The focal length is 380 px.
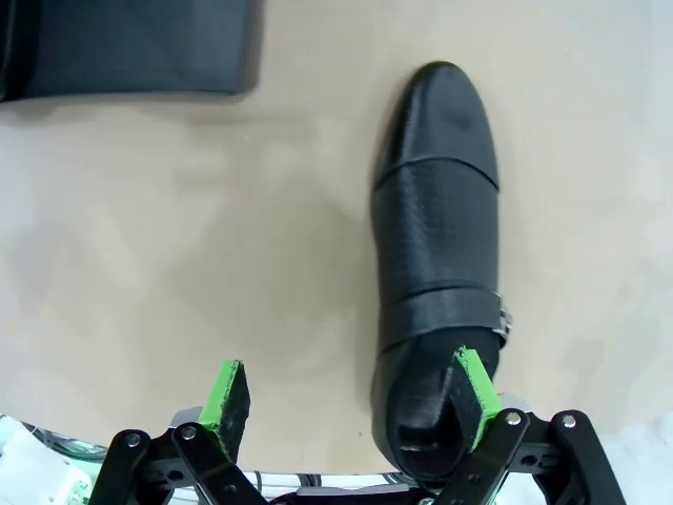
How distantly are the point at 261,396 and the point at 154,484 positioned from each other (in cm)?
19.8

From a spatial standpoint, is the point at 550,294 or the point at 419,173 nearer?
the point at 419,173

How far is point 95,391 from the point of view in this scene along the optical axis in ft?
0.861

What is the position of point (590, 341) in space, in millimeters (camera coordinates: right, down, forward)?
(250, 86, 308)

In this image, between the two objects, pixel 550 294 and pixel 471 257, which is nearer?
pixel 471 257

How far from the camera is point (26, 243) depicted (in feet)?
0.744

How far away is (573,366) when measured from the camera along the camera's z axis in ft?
1.026

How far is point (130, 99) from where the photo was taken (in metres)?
0.215

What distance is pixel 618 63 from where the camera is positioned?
244 mm

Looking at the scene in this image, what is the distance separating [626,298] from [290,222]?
33.4 cm

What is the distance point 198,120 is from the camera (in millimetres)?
225

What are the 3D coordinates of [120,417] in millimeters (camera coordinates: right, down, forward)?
(-187, 141, 271)

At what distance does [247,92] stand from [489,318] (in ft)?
0.652

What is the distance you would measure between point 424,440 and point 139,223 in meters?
0.229

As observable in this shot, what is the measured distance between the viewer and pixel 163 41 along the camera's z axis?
154 mm

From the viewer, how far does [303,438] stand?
29.3 centimetres

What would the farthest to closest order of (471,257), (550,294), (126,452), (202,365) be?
(550,294) → (202,365) → (471,257) → (126,452)
